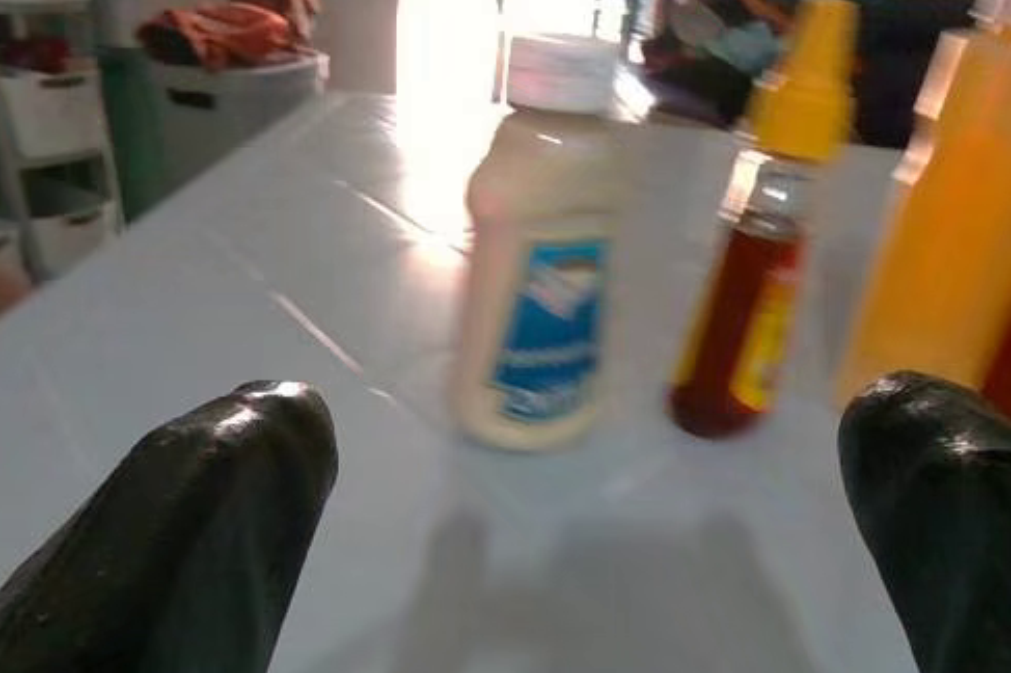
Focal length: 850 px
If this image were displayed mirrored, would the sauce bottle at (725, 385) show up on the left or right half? left
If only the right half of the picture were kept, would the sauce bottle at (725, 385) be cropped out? no
